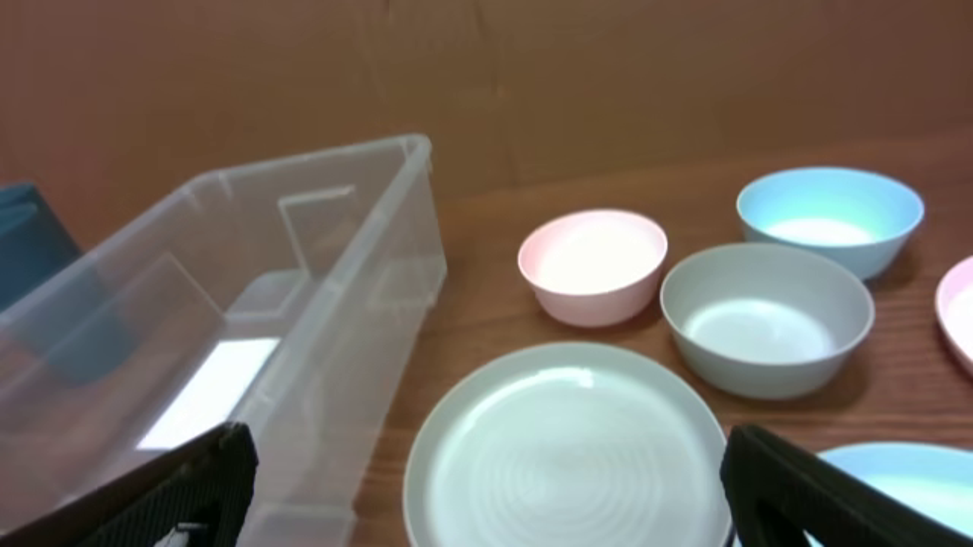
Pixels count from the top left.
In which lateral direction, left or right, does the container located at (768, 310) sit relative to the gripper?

right

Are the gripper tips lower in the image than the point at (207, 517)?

no

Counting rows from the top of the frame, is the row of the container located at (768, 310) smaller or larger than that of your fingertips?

smaller

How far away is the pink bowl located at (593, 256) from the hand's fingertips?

14.8 in

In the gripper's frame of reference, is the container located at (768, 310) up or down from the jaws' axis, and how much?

4.1 in down

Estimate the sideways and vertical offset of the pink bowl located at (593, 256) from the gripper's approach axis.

3.9 in to the right, 4.1 in down

